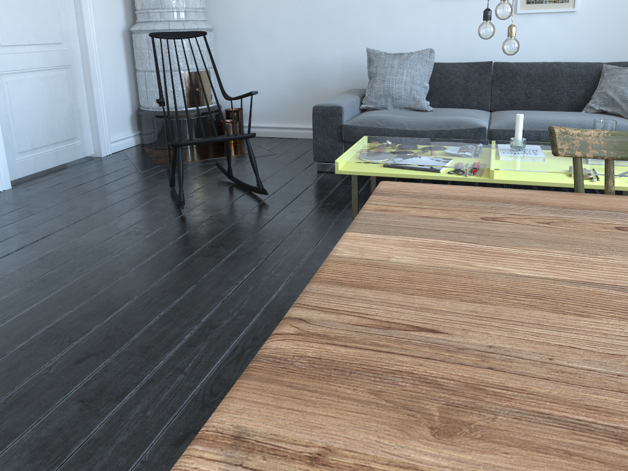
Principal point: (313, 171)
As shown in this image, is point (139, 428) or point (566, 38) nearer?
point (139, 428)

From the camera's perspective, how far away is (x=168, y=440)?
1.37 m

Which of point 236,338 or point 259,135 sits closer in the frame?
point 236,338

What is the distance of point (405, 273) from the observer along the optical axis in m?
0.65

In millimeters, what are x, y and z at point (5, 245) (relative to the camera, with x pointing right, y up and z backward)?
(-1530, -369, -2676)

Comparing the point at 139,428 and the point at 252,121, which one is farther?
the point at 252,121

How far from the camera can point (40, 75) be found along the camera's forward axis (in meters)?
3.98

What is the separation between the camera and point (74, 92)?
431 centimetres

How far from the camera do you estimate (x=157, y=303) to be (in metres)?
2.06

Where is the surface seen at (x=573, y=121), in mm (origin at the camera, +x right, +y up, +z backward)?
(1618, 308, -3364)

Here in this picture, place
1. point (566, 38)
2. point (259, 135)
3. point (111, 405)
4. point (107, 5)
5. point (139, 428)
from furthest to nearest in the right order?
point (259, 135)
point (107, 5)
point (566, 38)
point (111, 405)
point (139, 428)

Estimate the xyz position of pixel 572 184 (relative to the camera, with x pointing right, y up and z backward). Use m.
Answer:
(1.06, -0.06, -2.22)

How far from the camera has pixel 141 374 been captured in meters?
1.64

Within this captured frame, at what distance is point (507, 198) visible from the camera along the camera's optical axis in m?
0.90

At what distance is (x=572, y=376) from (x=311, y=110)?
4602mm

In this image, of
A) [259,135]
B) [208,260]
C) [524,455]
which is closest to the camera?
[524,455]

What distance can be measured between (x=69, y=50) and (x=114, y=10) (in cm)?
62

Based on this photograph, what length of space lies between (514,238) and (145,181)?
336cm

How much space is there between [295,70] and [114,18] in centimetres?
162

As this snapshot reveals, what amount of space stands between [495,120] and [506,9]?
1.43m

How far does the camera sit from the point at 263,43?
4.97 metres

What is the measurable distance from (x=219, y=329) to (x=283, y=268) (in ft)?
1.68

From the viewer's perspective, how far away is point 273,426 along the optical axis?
41 centimetres
